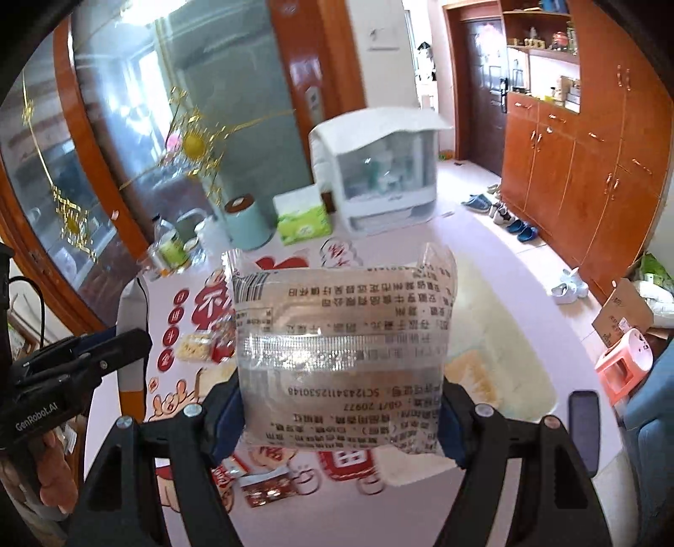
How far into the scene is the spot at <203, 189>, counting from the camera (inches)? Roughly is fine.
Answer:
25 inches
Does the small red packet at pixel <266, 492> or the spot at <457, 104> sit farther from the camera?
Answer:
the spot at <457, 104>
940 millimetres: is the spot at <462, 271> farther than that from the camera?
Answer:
no
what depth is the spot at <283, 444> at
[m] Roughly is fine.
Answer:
0.08 metres
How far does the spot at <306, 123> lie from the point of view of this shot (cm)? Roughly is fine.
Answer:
58 centimetres
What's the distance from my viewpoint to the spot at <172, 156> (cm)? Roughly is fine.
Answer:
54 centimetres
